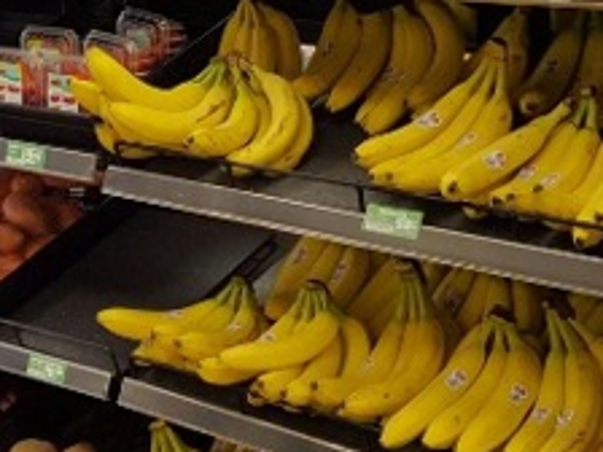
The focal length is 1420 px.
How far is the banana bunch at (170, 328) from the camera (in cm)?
241.0
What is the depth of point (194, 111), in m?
2.281
